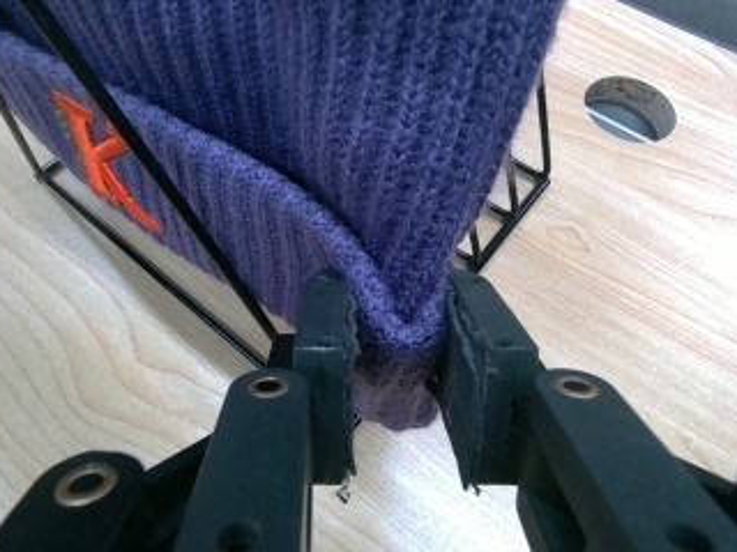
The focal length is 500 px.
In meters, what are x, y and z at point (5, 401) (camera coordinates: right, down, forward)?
(-0.140, 0.048, 0.187)

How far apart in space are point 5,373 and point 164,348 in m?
0.062

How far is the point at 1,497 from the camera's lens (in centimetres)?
17.2

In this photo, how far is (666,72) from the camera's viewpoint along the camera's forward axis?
0.965ft

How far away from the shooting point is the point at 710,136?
272 mm

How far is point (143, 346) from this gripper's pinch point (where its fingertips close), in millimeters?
132

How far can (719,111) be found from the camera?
28.1 cm

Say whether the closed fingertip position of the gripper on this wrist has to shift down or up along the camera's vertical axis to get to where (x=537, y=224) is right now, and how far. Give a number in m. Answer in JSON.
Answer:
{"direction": "up", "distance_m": 0.031}

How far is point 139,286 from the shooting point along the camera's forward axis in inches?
8.35

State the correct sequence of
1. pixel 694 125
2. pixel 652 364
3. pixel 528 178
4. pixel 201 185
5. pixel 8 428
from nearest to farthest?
pixel 201 185
pixel 8 428
pixel 652 364
pixel 528 178
pixel 694 125

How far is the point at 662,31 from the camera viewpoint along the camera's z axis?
0.310 metres

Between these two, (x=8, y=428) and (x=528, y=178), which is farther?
(x=528, y=178)

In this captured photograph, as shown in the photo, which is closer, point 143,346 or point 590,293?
point 143,346

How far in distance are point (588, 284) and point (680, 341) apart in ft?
0.142

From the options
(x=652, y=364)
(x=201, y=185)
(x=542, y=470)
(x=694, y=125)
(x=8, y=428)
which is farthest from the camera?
(x=694, y=125)

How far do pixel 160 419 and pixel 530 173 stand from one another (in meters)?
0.201

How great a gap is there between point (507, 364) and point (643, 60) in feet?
0.984

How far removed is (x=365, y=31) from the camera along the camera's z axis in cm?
6.8

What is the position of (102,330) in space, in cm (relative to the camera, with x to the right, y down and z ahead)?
(-11.0, 2.2, 20.2)

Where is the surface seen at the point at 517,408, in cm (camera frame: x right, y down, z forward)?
(2.1, 1.9, 7.2)

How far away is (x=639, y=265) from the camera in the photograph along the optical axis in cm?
23.2

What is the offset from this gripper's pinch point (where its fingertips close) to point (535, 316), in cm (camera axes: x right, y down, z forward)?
(6.6, 1.1, 10.4)

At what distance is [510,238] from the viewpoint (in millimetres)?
234

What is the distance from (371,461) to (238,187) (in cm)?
13.1

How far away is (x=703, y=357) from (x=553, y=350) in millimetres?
63

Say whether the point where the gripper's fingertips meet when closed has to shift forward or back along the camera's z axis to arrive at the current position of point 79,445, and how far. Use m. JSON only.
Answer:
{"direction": "forward", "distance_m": 0.069}

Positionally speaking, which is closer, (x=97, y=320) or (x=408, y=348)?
(x=408, y=348)
